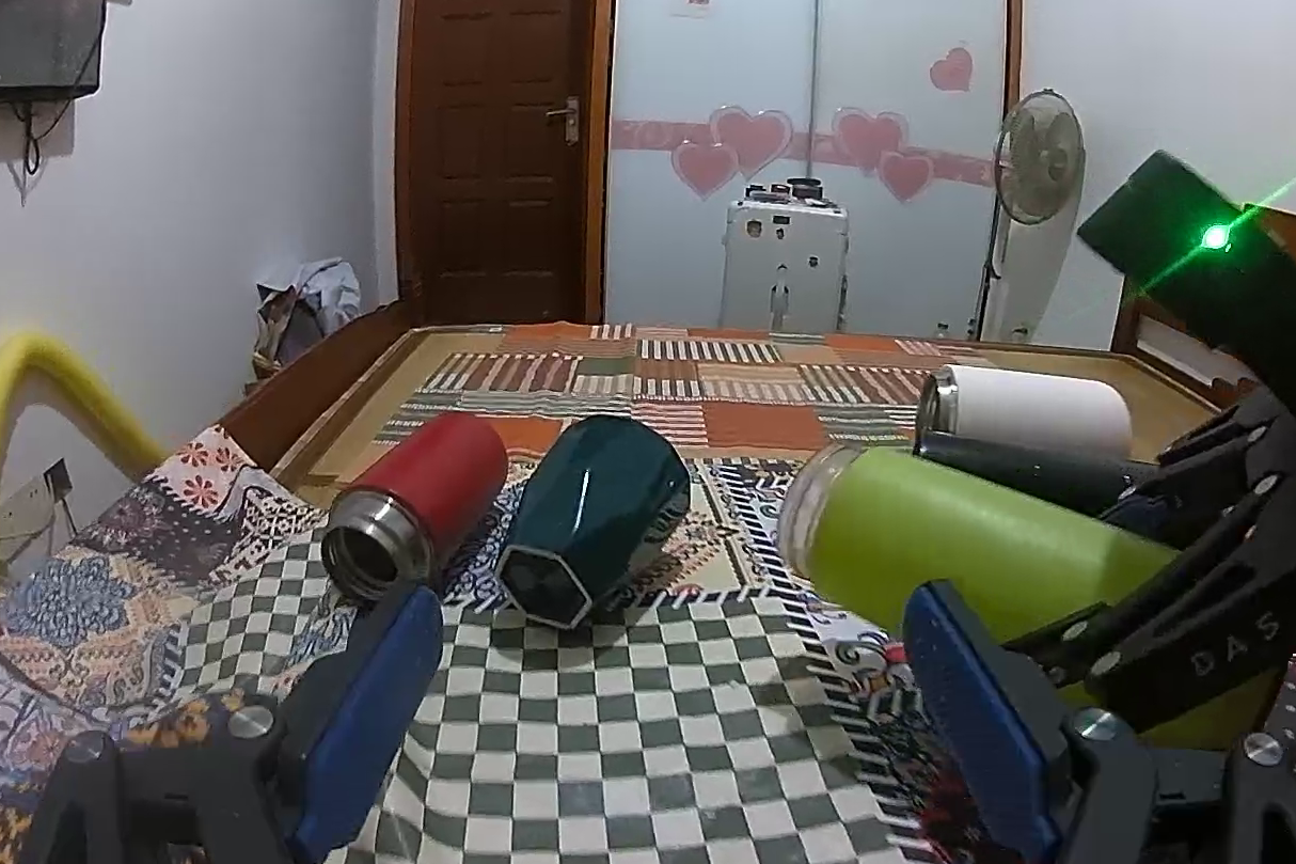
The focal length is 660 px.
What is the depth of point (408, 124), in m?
2.52
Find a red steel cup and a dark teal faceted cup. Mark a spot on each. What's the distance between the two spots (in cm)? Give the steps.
Red steel cup: at (392, 530), depth ≈ 25.7 cm
Dark teal faceted cup: at (599, 511), depth ≈ 26.3 cm
Difference across the image ≈ 9.0 cm
Depth difference = 26.3 - 25.7 = 0.6 cm
Distance = sqrt(difference across the image^2 + depth difference^2) = sqrt(9.0^2 + 0.6^2) = 9.0 cm
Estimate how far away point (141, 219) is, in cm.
106.1
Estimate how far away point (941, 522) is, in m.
0.20
